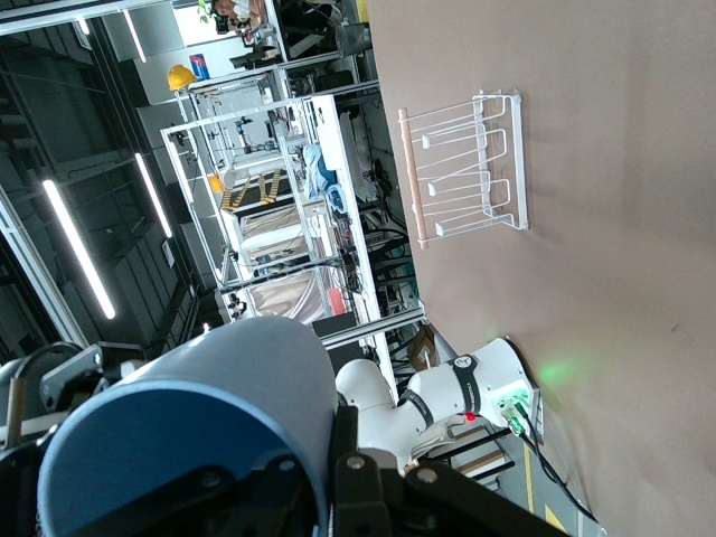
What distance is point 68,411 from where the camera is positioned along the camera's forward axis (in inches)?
10.79

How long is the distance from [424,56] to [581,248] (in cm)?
62.3

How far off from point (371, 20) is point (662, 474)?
1.338 m

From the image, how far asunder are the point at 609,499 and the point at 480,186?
2.092 ft

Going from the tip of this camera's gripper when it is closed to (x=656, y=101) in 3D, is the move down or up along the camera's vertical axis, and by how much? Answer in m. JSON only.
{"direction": "up", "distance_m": 0.243}

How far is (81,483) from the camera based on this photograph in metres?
0.127

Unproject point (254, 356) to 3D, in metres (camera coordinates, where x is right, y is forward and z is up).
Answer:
(-0.033, 0.135, -0.027)

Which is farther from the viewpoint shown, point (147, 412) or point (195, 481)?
point (147, 412)

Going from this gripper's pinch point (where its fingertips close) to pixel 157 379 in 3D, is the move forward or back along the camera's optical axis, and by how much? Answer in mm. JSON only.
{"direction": "back", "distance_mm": 53}

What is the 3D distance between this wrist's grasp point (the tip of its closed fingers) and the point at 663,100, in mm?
504

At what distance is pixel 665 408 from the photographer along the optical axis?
57.9 centimetres

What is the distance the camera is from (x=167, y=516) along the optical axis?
0.313 feet

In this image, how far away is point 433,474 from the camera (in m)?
0.108

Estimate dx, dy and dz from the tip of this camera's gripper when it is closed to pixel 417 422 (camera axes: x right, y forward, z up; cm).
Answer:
(13.0, 74.3, -25.9)

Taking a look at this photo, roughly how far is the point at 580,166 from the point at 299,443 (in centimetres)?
62.7

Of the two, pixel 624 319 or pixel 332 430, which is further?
pixel 624 319

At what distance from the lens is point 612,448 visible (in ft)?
2.370

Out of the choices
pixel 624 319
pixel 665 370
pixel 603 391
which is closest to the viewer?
pixel 665 370

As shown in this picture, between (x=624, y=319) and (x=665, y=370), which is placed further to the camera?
(x=624, y=319)

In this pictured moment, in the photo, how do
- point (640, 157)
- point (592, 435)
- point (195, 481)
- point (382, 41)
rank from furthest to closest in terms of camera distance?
1. point (382, 41)
2. point (592, 435)
3. point (640, 157)
4. point (195, 481)

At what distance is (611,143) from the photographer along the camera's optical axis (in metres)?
0.542

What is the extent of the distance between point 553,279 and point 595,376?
0.174 metres

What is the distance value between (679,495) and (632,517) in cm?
16.0

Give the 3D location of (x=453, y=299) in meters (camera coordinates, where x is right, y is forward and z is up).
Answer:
(0.280, 1.311, -0.088)

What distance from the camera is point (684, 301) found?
0.501 meters

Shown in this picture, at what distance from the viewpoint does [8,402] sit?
27.0cm

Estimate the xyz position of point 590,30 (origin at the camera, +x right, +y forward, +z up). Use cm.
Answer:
(28.0, 52.4, 29.3)
